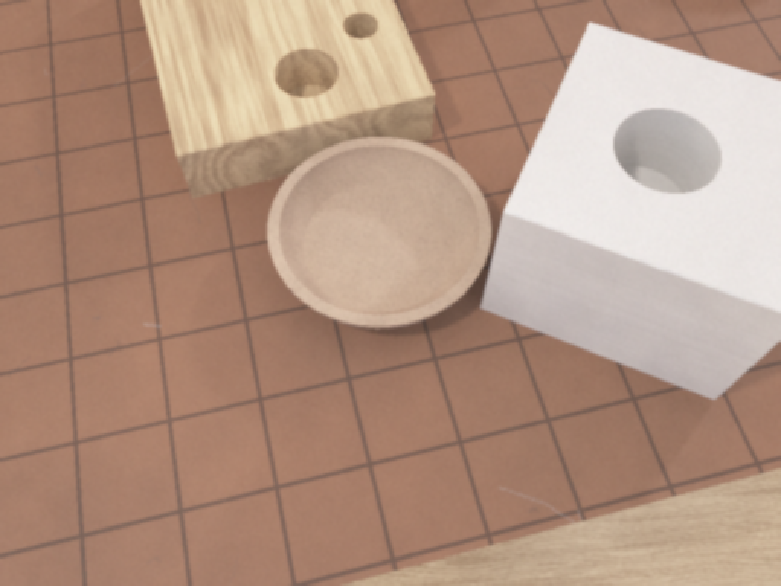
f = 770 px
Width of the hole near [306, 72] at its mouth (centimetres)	2.5 cm
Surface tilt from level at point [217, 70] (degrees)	0°
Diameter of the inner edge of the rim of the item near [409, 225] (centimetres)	7.2 cm
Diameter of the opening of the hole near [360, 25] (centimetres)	1.5 cm
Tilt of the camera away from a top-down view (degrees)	28°
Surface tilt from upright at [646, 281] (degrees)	0°
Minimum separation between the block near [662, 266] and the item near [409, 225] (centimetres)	0.4 cm
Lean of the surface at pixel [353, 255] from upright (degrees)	90°
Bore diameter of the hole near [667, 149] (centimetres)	3.3 cm
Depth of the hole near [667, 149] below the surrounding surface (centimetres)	3.0 cm
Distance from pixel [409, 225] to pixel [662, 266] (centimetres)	10.5 cm
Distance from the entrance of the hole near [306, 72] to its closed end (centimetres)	2.0 cm
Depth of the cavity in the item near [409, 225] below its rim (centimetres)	1.3 cm
